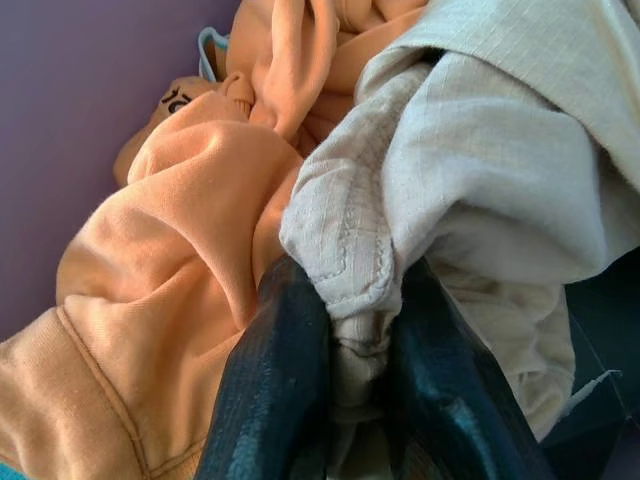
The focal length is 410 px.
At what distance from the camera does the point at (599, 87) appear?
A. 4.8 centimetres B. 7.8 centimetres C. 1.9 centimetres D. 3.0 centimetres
B.
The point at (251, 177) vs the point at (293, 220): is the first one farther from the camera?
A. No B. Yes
B.
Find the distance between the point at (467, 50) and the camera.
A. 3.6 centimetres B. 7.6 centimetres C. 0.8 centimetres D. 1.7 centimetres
B.
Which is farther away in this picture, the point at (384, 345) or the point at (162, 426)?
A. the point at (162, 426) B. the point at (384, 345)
A.
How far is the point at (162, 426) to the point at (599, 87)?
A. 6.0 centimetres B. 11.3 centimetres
B.
